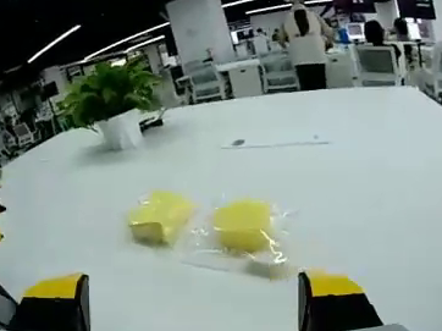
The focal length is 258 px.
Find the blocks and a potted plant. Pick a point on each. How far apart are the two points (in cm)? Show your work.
Blocks: pixel (160, 216), depth ≈ 38.9 cm
Potted plant: pixel (113, 102), depth ≈ 83.7 cm
Gap in the image plane ≈ 37.0 cm
Depth gap = 83.7 - 38.9 = 44.8 cm
Distance = √(gap in the image plane² + depth gap²) = √(37.0² + 44.8²) = 58.1 cm
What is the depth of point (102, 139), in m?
1.212
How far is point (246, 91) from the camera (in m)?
3.219
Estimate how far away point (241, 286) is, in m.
0.275
